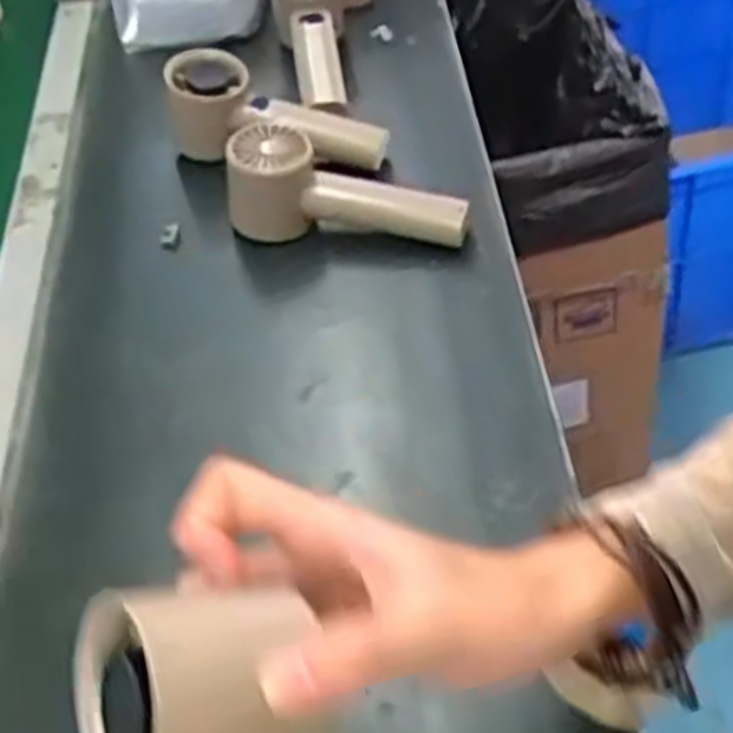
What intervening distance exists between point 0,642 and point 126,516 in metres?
0.091

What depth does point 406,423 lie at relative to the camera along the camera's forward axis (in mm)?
571

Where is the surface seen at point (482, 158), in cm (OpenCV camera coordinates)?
(9.8, -17.5, 87.7)

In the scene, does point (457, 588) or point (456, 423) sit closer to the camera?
point (457, 588)

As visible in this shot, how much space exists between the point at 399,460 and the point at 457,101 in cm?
40.9

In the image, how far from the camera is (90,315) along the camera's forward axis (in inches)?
25.45

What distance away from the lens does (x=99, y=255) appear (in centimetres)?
67.4

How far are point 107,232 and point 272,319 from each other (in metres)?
0.135

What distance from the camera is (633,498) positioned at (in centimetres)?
38.1

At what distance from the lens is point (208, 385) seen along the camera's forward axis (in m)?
0.597

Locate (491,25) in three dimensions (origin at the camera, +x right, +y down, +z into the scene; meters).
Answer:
(0.149, -0.407, 1.247)

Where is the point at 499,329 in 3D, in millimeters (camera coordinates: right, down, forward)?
(78, -22, 605)

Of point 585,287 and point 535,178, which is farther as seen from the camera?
point 585,287

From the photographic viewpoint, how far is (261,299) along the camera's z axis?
0.652m

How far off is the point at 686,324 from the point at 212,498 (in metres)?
1.245

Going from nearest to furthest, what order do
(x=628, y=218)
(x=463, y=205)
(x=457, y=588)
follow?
1. (x=457, y=588)
2. (x=463, y=205)
3. (x=628, y=218)

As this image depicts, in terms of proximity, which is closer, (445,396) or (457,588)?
(457,588)

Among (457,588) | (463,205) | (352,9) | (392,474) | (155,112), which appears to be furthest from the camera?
(352,9)

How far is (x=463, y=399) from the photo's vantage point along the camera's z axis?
0.577 meters

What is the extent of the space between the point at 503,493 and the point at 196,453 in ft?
0.557

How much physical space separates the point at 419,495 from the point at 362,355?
10.8 cm

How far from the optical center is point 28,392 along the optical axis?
596 millimetres

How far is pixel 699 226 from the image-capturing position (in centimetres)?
132.9
